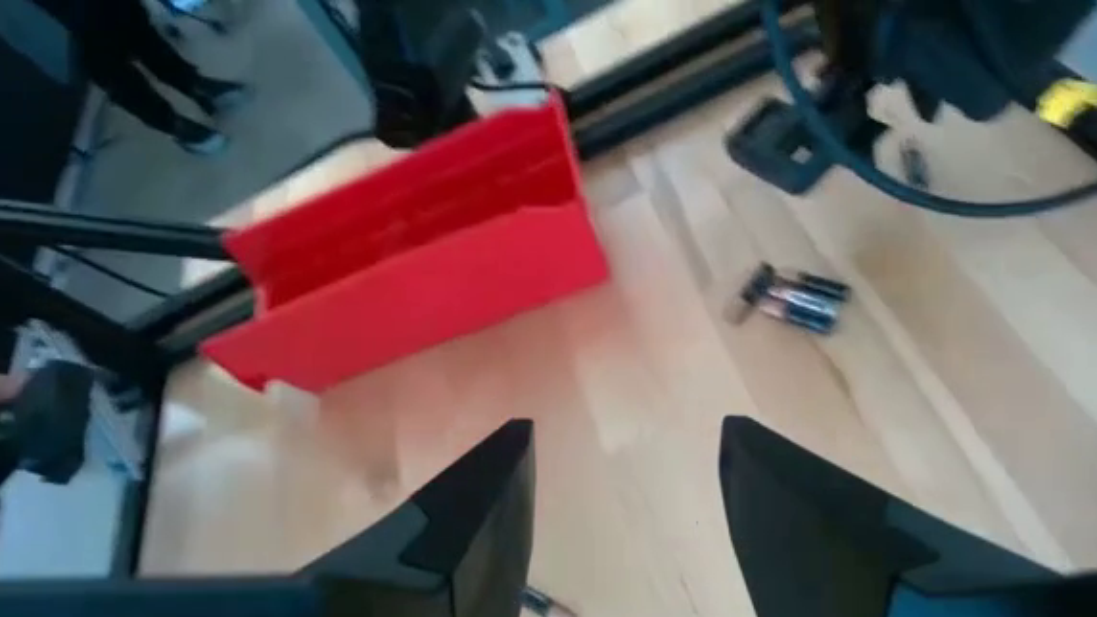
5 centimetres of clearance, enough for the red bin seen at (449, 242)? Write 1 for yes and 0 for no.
0
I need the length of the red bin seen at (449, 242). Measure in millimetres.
Around 276 millimetres long.
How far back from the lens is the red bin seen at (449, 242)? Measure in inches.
It's roughly 14.8 inches from the lens.
